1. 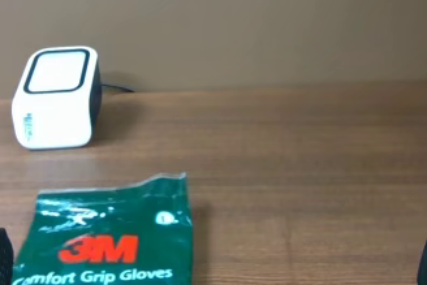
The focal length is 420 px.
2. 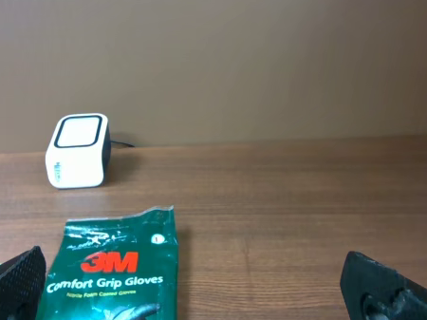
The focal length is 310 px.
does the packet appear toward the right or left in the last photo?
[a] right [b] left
b
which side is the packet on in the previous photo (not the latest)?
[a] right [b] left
b
